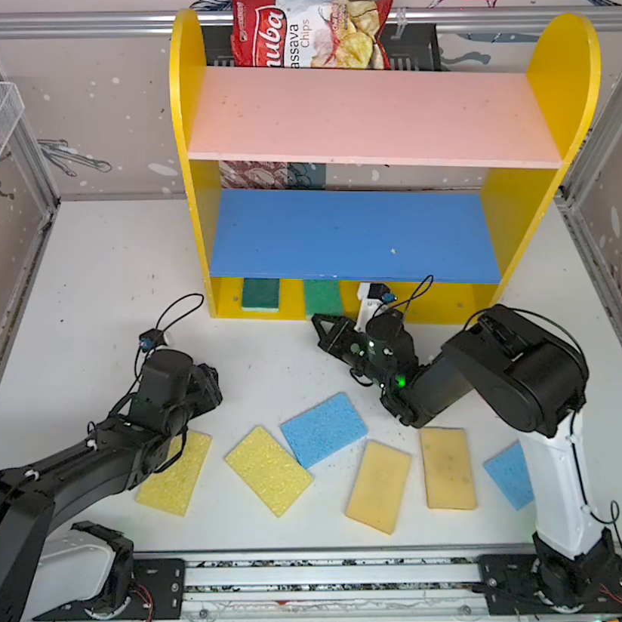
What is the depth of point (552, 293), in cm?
106.4
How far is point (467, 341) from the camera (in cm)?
60.8
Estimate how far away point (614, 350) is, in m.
1.00
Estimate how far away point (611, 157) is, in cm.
115.0
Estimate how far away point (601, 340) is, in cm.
102.7
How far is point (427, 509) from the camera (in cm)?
81.6
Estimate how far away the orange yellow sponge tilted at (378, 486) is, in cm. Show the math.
Physical span ~ 11.6 cm
Opposite edges: (369, 525), (388, 447)
Span in pixels = sqrt((388 - 369)**2 + (525 - 447)**2) = 80 px
Focal length ~ 550 px
Depth = focal length * physical span / span in pixels = 550 * 11.6 / 80 = 79.8 cm
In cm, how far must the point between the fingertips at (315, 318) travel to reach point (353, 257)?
14.2
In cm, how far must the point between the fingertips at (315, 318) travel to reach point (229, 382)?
19.0
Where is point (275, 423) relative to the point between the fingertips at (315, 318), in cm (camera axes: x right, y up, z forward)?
-7.0, -15.8, -10.0
